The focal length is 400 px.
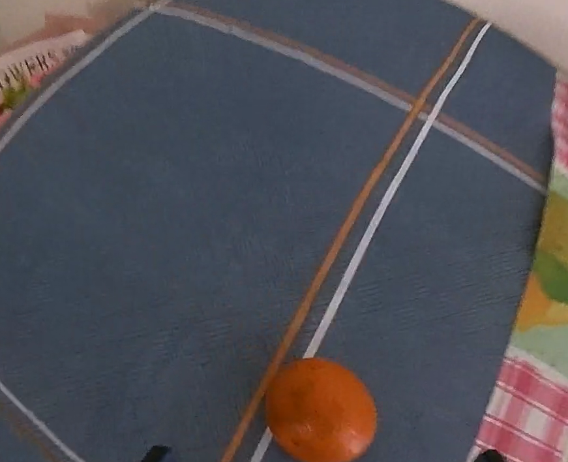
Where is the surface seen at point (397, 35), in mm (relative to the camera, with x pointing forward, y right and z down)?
(240, 70, -136)

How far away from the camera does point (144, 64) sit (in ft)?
0.69

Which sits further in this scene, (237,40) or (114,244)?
(237,40)

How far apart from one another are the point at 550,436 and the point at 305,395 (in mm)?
116

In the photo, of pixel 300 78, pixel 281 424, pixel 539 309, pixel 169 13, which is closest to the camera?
pixel 281 424

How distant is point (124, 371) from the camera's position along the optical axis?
0.13m

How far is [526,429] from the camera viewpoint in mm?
128

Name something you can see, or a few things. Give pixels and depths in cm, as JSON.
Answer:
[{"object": "orange", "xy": [320, 413], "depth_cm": 10.2}, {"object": "blue cloth", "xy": [159, 219], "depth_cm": 16.2}]

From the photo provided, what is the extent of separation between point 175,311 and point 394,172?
114 mm

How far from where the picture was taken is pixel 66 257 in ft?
0.50

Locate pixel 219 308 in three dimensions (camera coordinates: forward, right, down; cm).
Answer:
(14.5, -2.4, 2.8)

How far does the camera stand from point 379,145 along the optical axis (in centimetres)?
18.9

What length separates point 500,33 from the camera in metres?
0.27

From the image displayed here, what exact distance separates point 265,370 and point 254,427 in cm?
2.0

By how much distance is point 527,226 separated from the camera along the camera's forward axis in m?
0.17

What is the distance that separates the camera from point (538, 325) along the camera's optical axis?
0.15 metres

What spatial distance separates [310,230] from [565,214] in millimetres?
140

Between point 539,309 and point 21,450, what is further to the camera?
point 539,309
